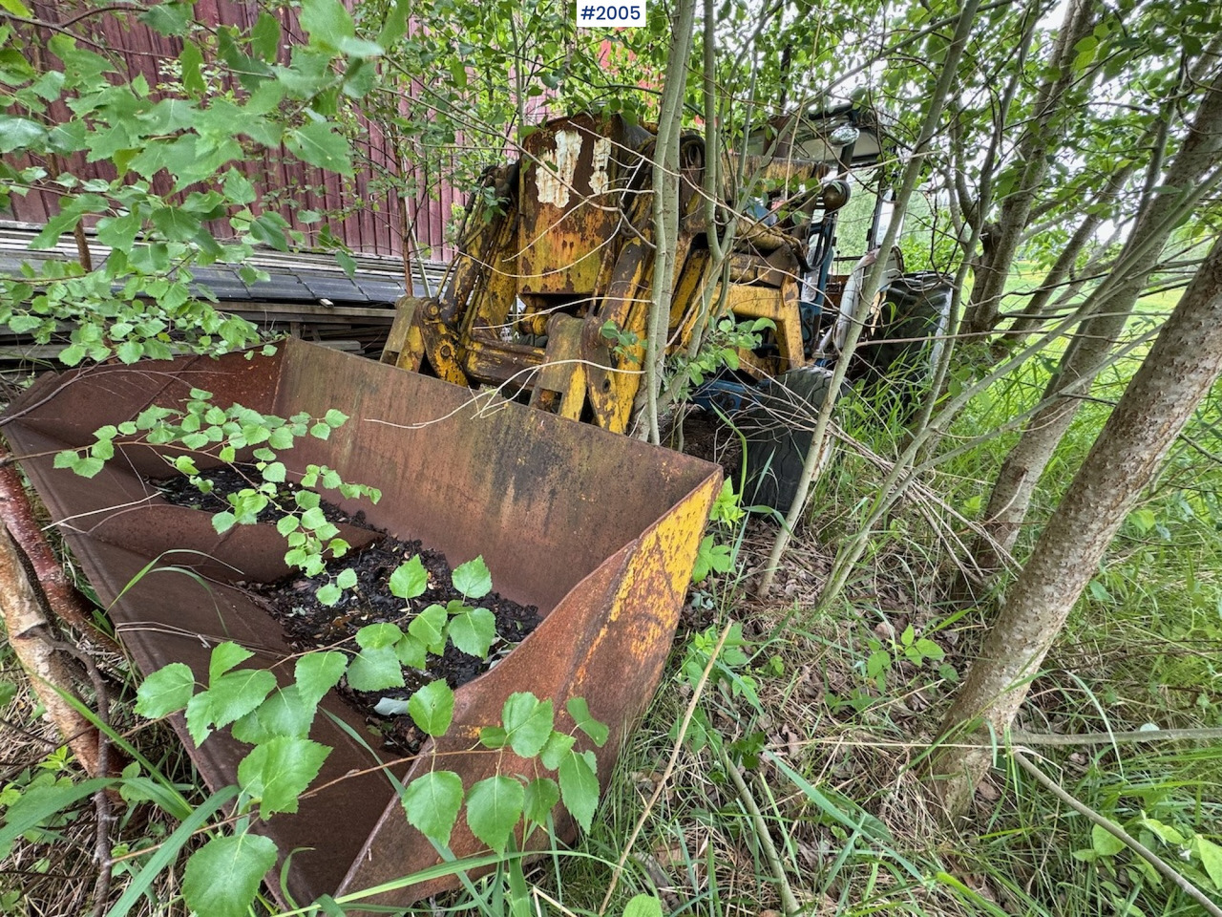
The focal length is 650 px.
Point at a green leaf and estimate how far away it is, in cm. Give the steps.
Pixel: (280, 772)
Endpoints: (251, 795), (319, 743)
Size in the image = sqrt((319 - 251)**2 + (795 - 743)**2) = 86 px
Real size ~ 5.0 cm
Depth = focal length * real size / size in the image = 650 * 5.0 / 86 = 37.8 cm
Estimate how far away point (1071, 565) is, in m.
0.561
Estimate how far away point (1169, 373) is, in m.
0.501
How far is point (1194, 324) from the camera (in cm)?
49.0
